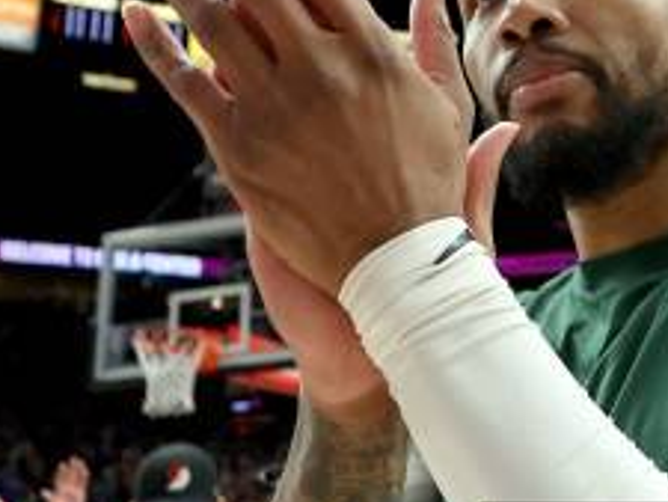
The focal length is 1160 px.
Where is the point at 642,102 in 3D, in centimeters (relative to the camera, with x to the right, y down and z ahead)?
(35, -16, 134)

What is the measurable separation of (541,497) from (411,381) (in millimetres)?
120

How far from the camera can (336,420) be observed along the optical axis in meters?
1.19

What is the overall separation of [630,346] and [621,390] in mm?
78

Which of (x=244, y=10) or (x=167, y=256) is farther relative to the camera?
(x=167, y=256)

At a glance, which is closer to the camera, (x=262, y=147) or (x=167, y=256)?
(x=262, y=147)

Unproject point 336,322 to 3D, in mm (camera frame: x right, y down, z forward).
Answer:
(3, 63, 1015)

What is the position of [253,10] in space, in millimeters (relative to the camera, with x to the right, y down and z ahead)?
(-53, -158, 794)

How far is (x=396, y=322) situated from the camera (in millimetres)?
771

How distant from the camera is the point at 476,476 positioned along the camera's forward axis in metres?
0.72

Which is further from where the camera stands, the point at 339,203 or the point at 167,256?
the point at 167,256

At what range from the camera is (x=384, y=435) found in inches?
47.6

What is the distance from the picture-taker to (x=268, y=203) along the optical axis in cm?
81

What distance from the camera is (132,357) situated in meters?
9.81

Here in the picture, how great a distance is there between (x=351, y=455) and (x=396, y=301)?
48 cm

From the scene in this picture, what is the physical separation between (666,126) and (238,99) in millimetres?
716

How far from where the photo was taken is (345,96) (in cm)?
78

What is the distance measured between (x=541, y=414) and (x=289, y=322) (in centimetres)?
34

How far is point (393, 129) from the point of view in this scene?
31.2 inches

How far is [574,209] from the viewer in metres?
1.43

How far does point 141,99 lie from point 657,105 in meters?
19.3
